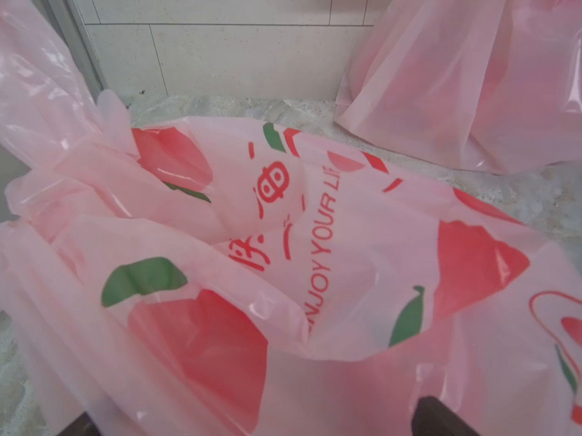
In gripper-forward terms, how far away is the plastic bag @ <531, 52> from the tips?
17.6 cm

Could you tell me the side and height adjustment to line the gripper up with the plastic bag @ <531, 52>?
Right 17.5 cm, up 9.0 cm

